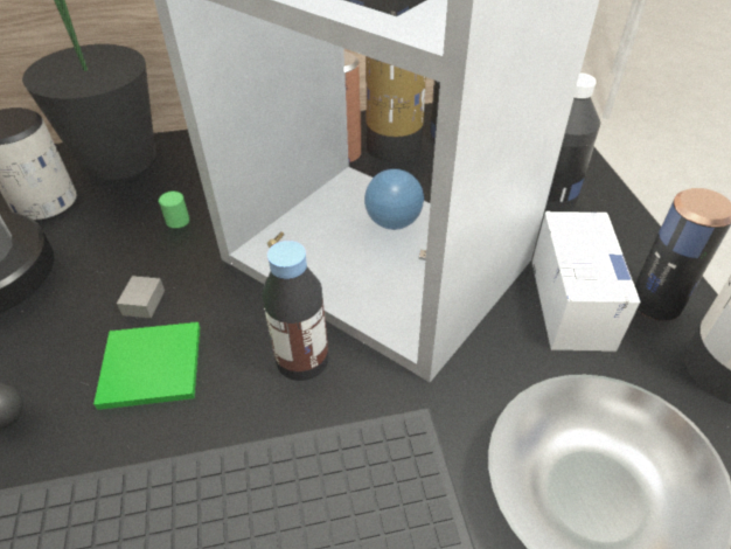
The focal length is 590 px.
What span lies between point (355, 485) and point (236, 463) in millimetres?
99

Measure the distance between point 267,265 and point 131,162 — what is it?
26.8 centimetres

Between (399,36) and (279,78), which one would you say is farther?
(279,78)

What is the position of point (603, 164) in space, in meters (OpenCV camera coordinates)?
(0.322, -0.149, 0.800)

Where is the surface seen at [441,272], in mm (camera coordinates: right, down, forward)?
(58, -1, 451)

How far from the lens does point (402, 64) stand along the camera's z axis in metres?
0.365

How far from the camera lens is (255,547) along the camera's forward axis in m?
0.433

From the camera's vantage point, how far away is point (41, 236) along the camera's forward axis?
656 mm

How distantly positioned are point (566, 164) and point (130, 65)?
531 mm

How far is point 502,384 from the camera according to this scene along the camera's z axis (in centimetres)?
54.8

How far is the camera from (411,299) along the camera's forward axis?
60.6 centimetres

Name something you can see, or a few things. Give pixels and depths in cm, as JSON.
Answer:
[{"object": "block", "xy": [140, 297], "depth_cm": 61.0}, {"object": "tile", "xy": [148, 366], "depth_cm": 56.0}, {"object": "cylinder", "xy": [174, 209], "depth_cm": 69.5}, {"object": "keyboard", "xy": [187, 539], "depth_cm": 43.5}]

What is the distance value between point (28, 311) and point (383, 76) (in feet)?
1.546

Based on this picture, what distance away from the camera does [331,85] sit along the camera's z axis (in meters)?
0.675

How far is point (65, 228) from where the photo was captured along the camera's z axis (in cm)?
71.6

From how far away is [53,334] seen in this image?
0.600m
